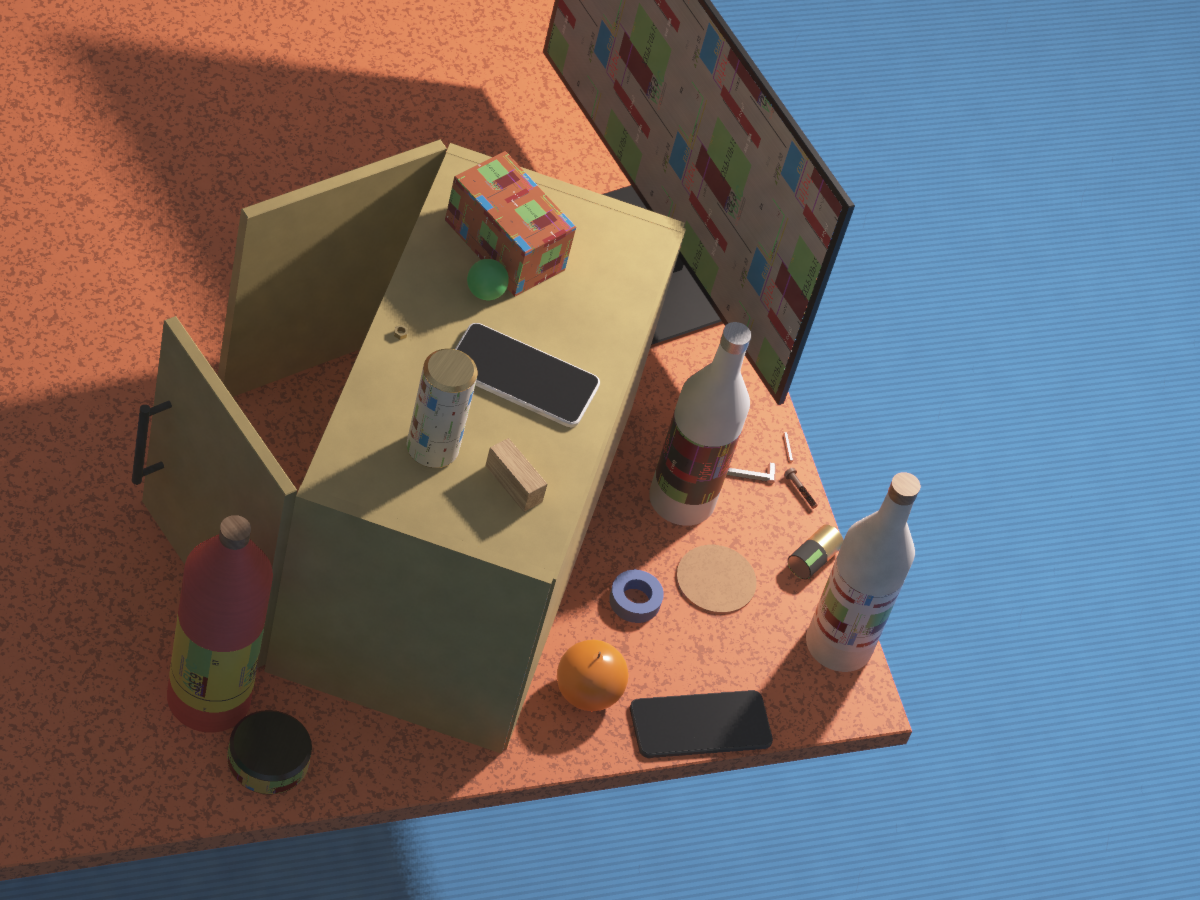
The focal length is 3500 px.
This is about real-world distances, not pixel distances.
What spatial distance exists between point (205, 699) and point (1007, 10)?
2.366m

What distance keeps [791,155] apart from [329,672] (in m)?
0.732

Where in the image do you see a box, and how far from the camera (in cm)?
(510, 222), 359.2 cm

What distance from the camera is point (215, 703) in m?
3.589

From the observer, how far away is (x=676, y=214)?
399.2 centimetres

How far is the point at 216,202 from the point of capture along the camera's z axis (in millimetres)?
4052

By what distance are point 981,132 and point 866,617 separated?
1.748 meters

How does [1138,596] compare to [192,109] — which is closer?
[192,109]

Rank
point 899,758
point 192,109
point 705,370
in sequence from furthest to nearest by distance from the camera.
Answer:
1. point 899,758
2. point 192,109
3. point 705,370

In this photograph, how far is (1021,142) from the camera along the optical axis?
17.469ft

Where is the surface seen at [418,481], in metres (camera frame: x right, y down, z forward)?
(-0.180, 0.031, 3.470)

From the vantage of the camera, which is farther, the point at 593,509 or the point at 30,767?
the point at 593,509

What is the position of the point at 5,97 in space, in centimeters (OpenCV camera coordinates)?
(-69.4, -41.1, 409.0)

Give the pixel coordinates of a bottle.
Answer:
(219, 629)

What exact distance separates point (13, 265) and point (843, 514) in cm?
137.7

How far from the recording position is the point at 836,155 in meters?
5.243

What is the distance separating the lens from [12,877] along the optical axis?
3524mm

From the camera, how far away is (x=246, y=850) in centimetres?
437.8

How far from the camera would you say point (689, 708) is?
3745mm
